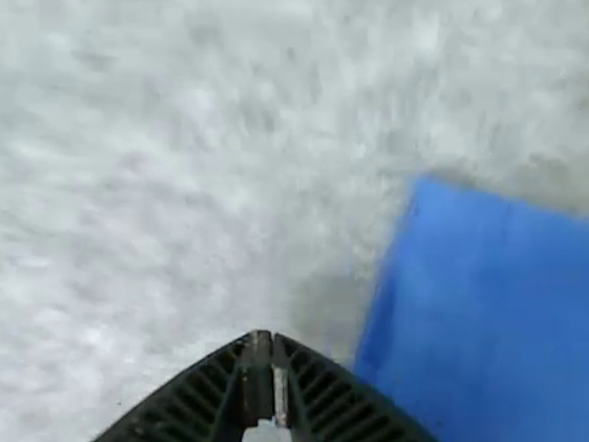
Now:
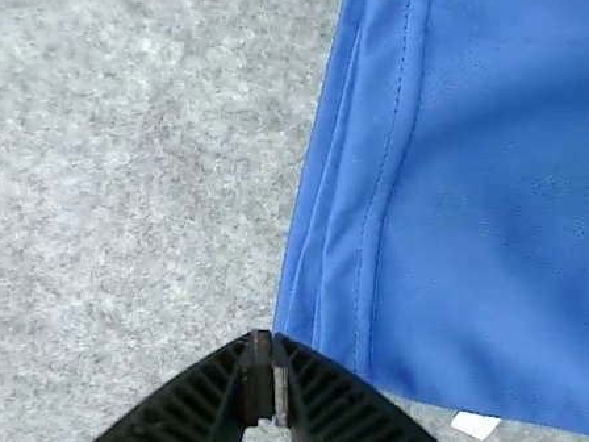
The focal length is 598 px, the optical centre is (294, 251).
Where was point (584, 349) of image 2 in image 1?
out of view
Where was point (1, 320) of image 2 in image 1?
out of view
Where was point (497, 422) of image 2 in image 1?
out of view
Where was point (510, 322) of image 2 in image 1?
out of view
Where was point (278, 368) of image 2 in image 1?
on the gripper
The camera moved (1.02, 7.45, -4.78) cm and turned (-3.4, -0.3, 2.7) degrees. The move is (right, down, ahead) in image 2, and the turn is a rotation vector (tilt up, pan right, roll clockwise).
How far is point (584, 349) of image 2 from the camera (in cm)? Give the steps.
In image 1: out of view, so can't triangulate
Depth ≈ 19.1 cm
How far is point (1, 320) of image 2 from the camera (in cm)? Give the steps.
In image 1: out of view, so can't triangulate
Depth ≈ 20.6 cm
